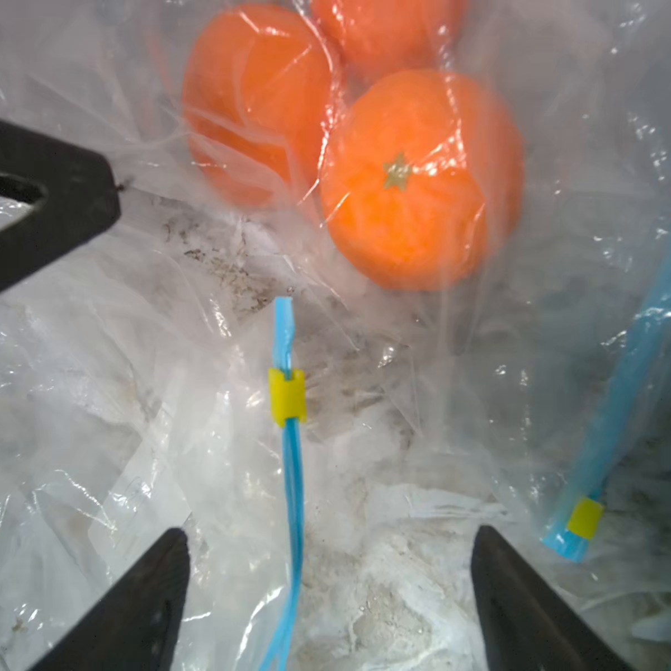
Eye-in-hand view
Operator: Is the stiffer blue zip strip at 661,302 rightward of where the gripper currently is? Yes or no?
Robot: yes
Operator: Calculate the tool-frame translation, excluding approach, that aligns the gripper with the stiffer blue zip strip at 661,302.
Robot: right 13.5 cm, up 2.9 cm
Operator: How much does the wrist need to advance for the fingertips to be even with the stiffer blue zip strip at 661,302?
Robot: 8.2 cm
